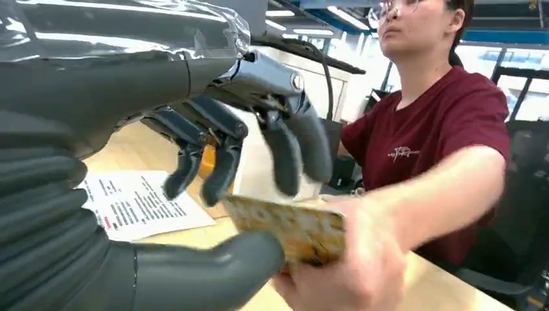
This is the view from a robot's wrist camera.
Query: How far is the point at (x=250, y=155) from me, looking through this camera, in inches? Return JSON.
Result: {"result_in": 17.2}
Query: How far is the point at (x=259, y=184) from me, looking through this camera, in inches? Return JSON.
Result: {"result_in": 18.2}
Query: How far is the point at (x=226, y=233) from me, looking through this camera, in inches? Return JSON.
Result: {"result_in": 15.5}
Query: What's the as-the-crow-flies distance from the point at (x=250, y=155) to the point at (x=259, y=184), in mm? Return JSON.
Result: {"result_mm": 55}
